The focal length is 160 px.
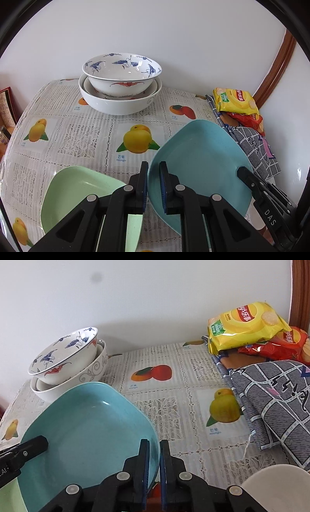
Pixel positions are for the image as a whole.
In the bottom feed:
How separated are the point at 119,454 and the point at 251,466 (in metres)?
0.16

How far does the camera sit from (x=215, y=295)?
1.179ft

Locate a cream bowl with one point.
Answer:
(287, 498)

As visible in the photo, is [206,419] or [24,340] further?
[24,340]

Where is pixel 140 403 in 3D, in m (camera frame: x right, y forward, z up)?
(-0.024, 0.277, -0.030)

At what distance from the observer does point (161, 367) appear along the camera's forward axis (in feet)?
1.15

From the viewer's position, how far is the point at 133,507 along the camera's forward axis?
0.06 metres

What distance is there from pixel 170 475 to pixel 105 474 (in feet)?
0.26

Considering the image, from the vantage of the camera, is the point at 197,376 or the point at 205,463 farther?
the point at 197,376

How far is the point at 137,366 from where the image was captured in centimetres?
36.8

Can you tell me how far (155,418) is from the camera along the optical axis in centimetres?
25.0

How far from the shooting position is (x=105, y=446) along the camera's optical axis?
0.14m

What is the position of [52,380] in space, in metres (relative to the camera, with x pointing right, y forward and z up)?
(-0.195, 0.265, 0.016)

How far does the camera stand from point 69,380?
254 millimetres

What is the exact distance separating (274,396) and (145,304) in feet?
1.13

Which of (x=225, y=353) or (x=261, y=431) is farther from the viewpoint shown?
(x=225, y=353)

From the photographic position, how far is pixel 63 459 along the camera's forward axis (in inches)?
5.45

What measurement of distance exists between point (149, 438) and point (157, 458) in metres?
0.02
